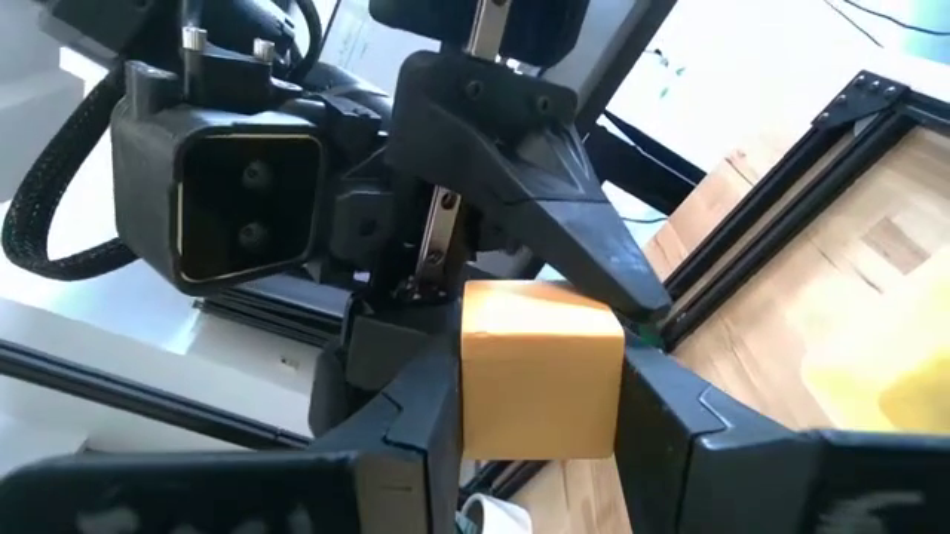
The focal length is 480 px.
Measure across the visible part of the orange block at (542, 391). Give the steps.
Real span ≈ 3.9 cm
Edges: (542, 282), (542, 459)
Span in the image = 459 − 282 = 177 px
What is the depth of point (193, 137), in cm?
12.5
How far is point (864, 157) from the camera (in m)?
0.418
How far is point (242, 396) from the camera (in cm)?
225.3
